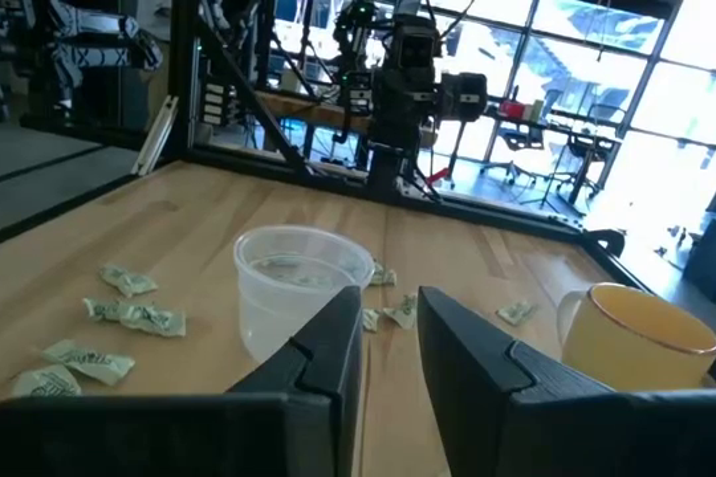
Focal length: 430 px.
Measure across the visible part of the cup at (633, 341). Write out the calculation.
Physical size ≈ 12.0 cm
Endpoints: (559, 304), (703, 376)
Size in the image = √((703 - 559)² + (376 - 304)²) = 161 px
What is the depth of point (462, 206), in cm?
77.2
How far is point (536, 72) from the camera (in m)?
4.328
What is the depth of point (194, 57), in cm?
69.8
